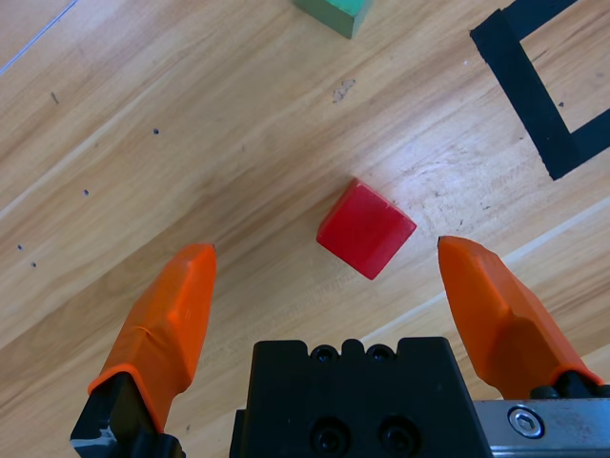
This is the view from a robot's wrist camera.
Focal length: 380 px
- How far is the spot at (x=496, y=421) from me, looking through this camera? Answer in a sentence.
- From the look of it, the spot at (x=496, y=421) is 0.066 m from the camera.
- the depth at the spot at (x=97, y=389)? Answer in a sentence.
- The picture puts the spot at (x=97, y=389) at a depth of 0.081 m.
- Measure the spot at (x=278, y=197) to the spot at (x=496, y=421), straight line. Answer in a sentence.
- Taking depth into account, the spot at (x=278, y=197) and the spot at (x=496, y=421) are 0.195 m apart.
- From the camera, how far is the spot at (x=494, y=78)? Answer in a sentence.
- From the lens, the spot at (x=494, y=78) is about 0.219 m away.
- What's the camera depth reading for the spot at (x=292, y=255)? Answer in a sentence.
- Seen from the camera, the spot at (x=292, y=255) lies at a depth of 0.254 m.
